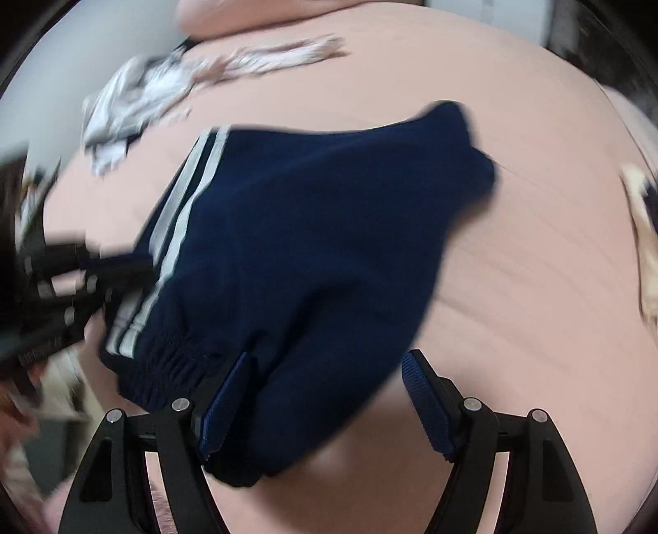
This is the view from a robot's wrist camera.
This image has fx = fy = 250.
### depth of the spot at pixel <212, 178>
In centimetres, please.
About 20.4cm.

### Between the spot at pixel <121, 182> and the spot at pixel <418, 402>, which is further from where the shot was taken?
The spot at pixel <121, 182>.

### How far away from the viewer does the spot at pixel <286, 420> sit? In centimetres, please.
About 12.1cm.

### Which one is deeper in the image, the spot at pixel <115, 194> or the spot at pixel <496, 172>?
The spot at pixel <115, 194>.

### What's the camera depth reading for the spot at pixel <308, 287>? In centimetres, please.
About 14.5cm.

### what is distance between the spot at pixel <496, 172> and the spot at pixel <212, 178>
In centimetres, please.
About 26.1cm.

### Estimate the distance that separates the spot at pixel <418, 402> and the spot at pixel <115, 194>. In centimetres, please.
About 44.3cm.

